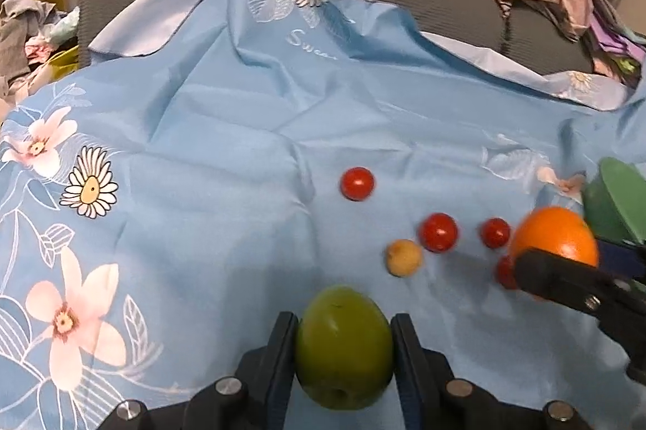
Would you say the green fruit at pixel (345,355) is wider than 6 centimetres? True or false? false
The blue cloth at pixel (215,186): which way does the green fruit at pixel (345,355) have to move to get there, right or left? left
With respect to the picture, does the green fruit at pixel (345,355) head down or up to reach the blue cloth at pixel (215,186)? up
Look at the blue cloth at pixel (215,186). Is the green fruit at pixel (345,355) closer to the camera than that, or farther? closer
